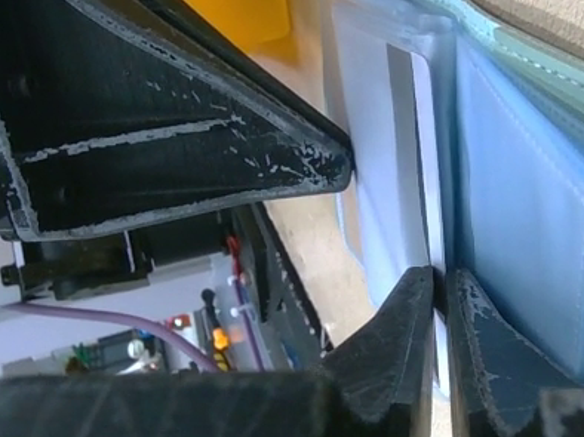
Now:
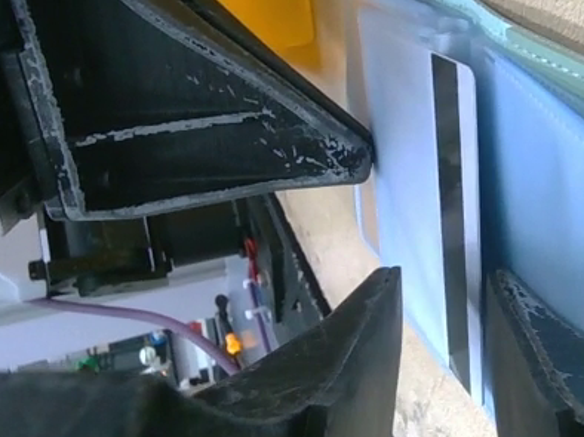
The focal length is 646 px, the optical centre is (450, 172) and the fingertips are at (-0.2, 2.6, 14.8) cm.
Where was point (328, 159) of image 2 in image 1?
[304, 167]
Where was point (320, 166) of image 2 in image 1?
[297, 175]
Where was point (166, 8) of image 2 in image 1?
[119, 9]
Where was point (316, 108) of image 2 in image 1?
[290, 114]
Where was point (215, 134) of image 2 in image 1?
[181, 143]
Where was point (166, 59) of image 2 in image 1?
[123, 65]
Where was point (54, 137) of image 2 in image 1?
out of view
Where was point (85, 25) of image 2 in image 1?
[29, 29]
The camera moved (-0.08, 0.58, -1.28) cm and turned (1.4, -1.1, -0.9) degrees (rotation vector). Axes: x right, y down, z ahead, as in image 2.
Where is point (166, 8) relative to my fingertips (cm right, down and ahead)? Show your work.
Same point in image 1: (119, 9)
Lens distortion: small
With the camera's turn undone = (119, 9) rotated by (-1.4, 1.1, 0.9) degrees = (139, 22)
Parallax in x = 139 − 166 = -27 px
Pixels from centre = 139 − 450 = -311 px
Depth = (focal length × move right − pixels from centre × move ahead) / parallax = (646 × (-0.08) − (-311) × (-1.28)) / (-27) = (-51.68 − 398.08) / (-27) = -449.76 / (-27) = 16.7 cm
Right of the camera = (x − centre x) × depth / focal length = (166 − 450) × 16.7 / 646 = -7.3 cm
Down from the camera = (y − centre y) × depth / focal length = (8 − 172) × 16.7 / 646 = -4.2 cm
Offset = (right, down, depth) − fingertips = (-7.3, -4.2, 16.7) − (-0.2, 2.6, 14.8) = (-7.1, -6.8, 1.9) cm
Between the fingers? no
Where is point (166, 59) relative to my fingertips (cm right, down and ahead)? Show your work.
Same point in image 1: (123, 65)
Lens distortion: small
With the camera's turn undone = (123, 65) rotated by (-1.4, 1.1, 0.9) degrees = (141, 77)
Parallax in x = 141 − 166 = -25 px
Pixels from centre = 141 − 450 = -309 px
Depth = (focal length × move right − pixels from centre × move ahead) / parallax = (646 × (-0.08) − (-309) × (-1.28)) / (-25) = (-51.68 − 395.52) / (-25) = -447.2 / (-25) = 17.9 cm
Right of the camera = (x − centre x) × depth / focal length = (166 − 450) × 17.9 / 646 = -7.9 cm
Down from the camera = (y − centre y) × depth / focal length = (59 − 172) × 17.9 / 646 = -3.1 cm
Offset = (right, down, depth) − fingertips = (-7.9, -3.1, 17.9) − (-0.2, 2.6, 14.8) = (-7.7, -5.7, 3.1) cm
Between the fingers? no
